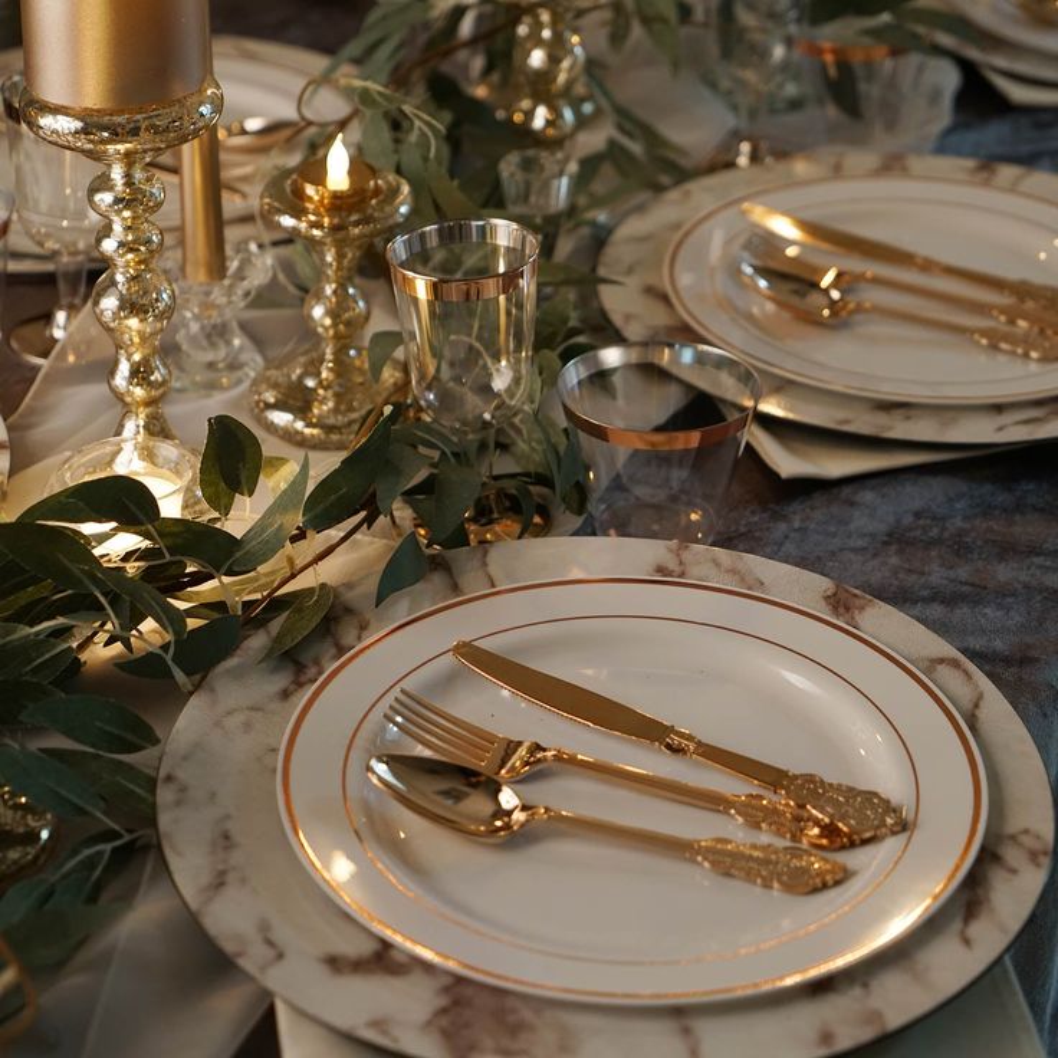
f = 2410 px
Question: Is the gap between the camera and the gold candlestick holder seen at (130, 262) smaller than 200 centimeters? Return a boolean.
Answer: True

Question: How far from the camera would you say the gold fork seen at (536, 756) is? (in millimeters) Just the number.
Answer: 926

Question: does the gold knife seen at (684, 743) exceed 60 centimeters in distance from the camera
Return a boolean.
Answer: True

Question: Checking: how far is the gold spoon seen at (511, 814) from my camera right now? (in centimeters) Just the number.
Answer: 89.6

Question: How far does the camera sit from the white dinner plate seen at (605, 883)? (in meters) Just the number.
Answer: 0.876

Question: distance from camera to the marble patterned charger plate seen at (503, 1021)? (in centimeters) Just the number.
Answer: 81.5

